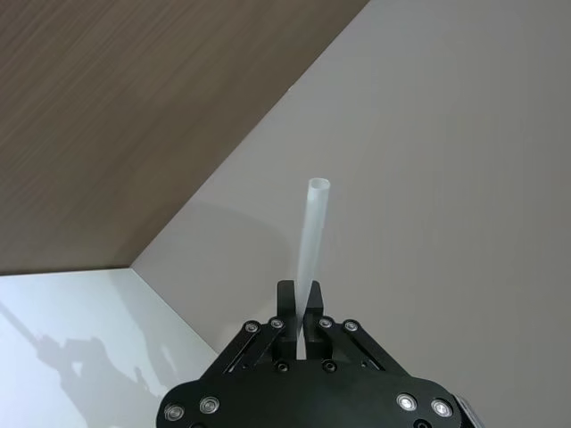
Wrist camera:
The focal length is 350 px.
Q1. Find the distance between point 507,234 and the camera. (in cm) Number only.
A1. 63.4

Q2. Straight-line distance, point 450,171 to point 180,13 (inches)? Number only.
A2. 20.9

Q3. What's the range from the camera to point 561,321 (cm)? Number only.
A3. 61.1

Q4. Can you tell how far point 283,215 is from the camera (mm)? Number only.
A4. 716

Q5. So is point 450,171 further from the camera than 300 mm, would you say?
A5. Yes

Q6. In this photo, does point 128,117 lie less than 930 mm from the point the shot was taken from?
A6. Yes

